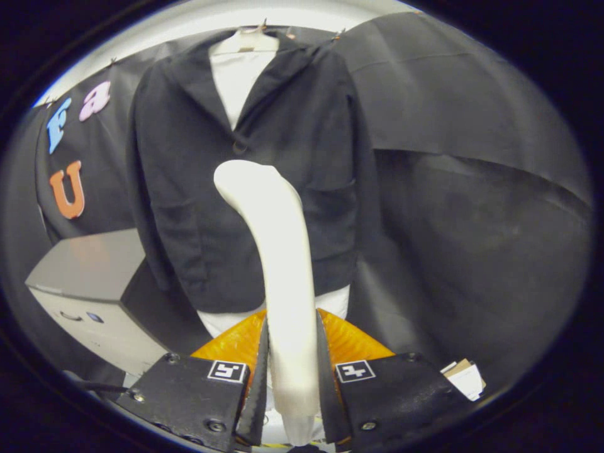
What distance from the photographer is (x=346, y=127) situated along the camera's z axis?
0.31 metres

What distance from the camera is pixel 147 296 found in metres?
0.28

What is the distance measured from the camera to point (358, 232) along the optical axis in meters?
0.39

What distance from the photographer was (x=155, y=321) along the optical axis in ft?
0.90

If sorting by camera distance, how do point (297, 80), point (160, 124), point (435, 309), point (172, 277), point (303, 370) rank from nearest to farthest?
point (303, 370) → point (160, 124) → point (297, 80) → point (172, 277) → point (435, 309)

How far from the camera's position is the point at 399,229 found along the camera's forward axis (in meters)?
0.61

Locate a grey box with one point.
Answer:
(90, 283)

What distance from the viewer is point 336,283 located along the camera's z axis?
37.7 centimetres

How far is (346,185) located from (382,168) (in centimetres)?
33.6

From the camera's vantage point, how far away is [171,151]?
23.4 cm

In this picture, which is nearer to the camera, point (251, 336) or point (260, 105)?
point (251, 336)

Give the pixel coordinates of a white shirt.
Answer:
[238, 75]

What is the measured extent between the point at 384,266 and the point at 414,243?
8.70 inches

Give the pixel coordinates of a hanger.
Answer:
(244, 41)

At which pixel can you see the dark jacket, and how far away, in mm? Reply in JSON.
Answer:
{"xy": [195, 168], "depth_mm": 254}

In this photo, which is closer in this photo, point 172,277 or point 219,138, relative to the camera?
point 219,138

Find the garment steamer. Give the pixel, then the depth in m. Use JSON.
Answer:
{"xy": [275, 251], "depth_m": 0.113}

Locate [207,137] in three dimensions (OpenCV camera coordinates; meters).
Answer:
(-0.134, -0.148, 0.241)

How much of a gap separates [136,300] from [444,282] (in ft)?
2.47

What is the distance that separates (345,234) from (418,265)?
1.265 ft

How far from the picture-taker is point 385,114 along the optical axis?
1.573ft

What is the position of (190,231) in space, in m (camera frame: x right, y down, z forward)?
(-0.175, 0.008, 0.283)
